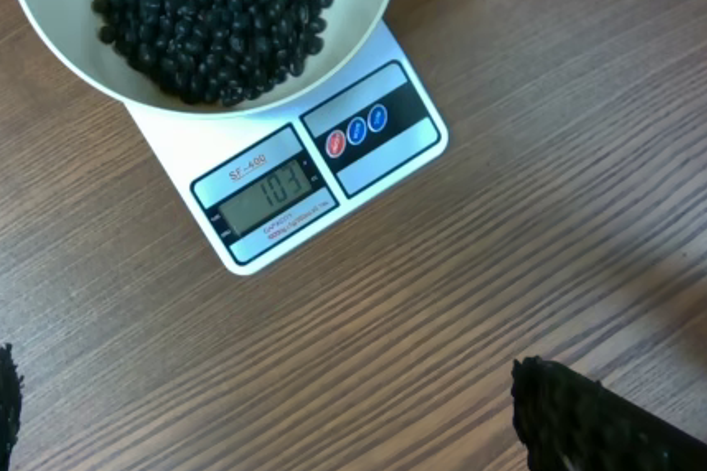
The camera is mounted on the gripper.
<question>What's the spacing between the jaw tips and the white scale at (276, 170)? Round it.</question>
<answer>Around 22 cm.</answer>
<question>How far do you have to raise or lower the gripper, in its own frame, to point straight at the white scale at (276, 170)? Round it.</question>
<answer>Down: 5 cm.</answer>
